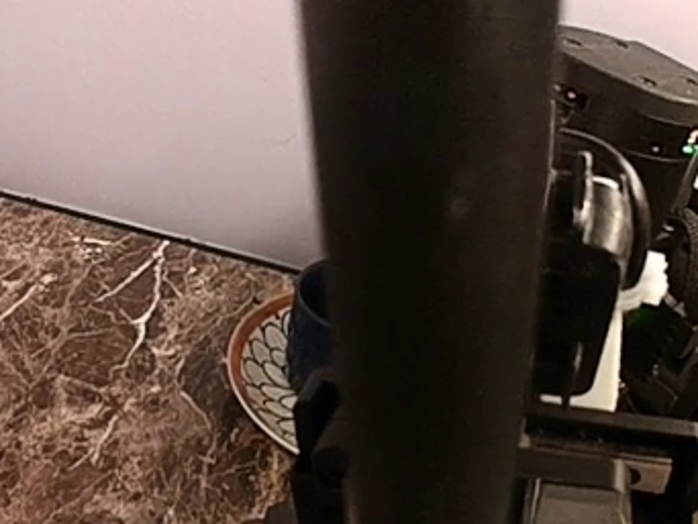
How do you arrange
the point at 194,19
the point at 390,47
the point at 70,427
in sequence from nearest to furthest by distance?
the point at 390,47 → the point at 70,427 → the point at 194,19

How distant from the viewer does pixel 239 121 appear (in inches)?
27.01

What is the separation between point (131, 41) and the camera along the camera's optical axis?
0.660m

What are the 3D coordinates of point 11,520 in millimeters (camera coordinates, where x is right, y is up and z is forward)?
(-218, -159, 390)

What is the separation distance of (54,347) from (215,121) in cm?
28.4

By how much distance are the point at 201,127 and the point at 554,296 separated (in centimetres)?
63.8

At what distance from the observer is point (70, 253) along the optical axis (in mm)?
628

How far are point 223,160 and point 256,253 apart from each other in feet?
0.369

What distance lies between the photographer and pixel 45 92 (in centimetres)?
70.5

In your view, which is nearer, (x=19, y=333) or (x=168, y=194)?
(x=19, y=333)

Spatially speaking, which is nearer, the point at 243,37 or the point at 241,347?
the point at 241,347

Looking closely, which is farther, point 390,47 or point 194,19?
point 194,19

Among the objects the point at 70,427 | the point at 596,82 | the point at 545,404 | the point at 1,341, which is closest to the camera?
the point at 545,404

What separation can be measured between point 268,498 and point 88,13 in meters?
0.504

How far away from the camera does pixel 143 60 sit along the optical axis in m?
0.670

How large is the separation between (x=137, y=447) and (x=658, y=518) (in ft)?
1.281

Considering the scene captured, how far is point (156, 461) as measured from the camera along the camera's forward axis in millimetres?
457

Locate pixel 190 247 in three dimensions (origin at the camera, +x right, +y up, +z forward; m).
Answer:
(-0.155, 0.015, 0.677)

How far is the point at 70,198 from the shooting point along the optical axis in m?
0.767

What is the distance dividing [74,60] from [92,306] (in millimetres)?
278

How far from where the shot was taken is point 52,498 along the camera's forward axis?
16.23 inches

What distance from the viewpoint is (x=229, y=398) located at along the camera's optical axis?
20.63 inches

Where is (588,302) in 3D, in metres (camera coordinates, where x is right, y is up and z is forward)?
(0.036, -0.006, 0.102)
